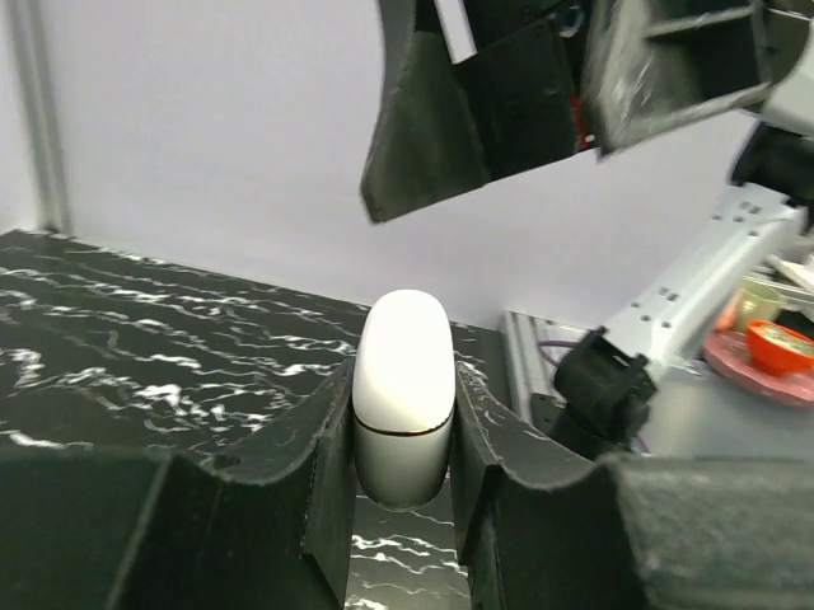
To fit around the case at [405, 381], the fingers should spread 0.9 inches.
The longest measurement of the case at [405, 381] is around 2.1 inches.
